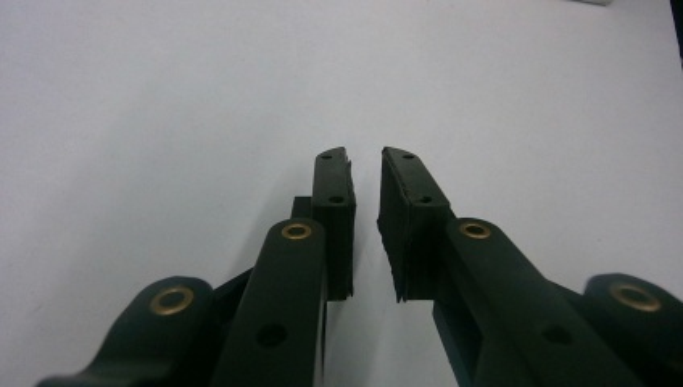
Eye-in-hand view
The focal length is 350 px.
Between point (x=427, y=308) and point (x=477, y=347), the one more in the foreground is point (x=477, y=347).
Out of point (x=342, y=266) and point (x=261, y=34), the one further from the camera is point (x=261, y=34).
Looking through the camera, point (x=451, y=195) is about 14 cm away.
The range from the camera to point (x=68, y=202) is 11 cm.
